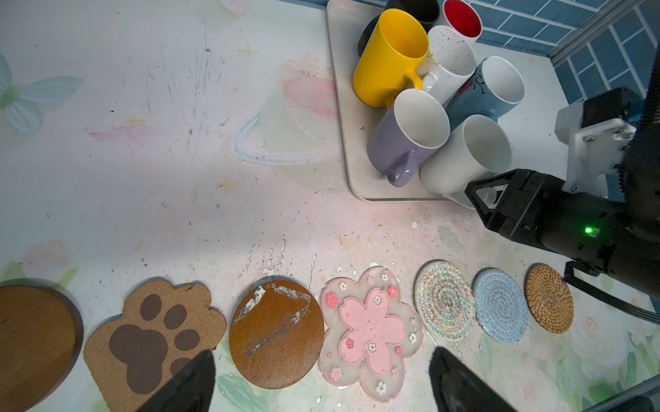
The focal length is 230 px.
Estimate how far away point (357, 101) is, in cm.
39.8
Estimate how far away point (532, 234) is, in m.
0.23
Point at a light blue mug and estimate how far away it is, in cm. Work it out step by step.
Location: (493, 72)
Opposite edges: (466, 81), (501, 116)
Size in the image = sqrt((501 - 466)^2 + (116 - 81)^2) = 49 px
Actual size ≈ 7.2 cm
Distance from the camera = focal length * actual size / size in the image = 230 * 7.2 / 49 = 33.8 cm
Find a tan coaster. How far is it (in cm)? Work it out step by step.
Location: (276, 332)
Opposite edges: (232, 321), (321, 348)
Size in the image = sqrt((321 - 232)^2 + (348 - 321)^2) = 93 px
Actual size ≈ 10.8 cm
Distance from the camera = focal length * actual size / size in the image = 230 * 10.8 / 93 = 26.7 cm
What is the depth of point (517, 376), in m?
0.35
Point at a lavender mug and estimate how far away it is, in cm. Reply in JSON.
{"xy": [425, 116], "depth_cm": 33.6}
